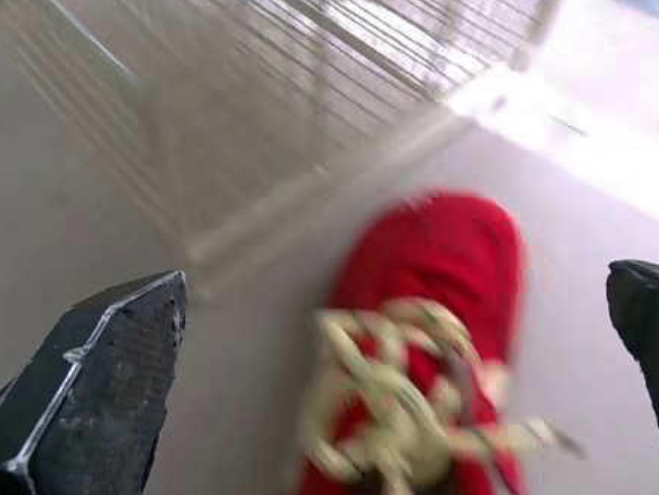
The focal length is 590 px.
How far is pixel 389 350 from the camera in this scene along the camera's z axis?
6.52 inches

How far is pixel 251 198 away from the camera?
0.267m

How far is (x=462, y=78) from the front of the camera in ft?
1.059

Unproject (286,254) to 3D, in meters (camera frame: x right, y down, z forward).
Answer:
(-0.019, 0.003, 0.251)

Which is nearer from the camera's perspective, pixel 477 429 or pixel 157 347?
pixel 157 347

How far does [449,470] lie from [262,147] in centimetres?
17.6

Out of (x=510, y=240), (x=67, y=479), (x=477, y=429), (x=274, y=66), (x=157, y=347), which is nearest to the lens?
(x=67, y=479)

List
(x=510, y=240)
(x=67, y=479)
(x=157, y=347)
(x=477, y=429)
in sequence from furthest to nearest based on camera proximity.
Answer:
(x=510, y=240), (x=477, y=429), (x=157, y=347), (x=67, y=479)

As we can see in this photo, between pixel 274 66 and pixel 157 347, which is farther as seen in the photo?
pixel 274 66

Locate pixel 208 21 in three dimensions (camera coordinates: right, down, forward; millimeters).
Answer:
(-70, -130, 333)

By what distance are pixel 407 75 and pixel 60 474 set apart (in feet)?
0.951

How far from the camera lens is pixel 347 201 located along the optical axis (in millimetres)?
270

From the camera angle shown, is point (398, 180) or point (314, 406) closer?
point (314, 406)

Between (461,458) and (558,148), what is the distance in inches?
7.39

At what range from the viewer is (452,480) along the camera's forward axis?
166mm

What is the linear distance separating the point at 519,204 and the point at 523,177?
1.8 cm

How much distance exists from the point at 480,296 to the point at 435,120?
128 mm

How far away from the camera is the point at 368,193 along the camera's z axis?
273 millimetres

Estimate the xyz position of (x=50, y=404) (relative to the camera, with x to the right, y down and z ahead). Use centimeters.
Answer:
(-3.0, 1.7, 6.4)

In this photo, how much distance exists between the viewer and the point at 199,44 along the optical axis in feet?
1.061

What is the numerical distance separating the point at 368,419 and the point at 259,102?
190mm

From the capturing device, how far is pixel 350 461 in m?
0.158

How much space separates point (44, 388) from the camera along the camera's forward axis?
6.6 cm
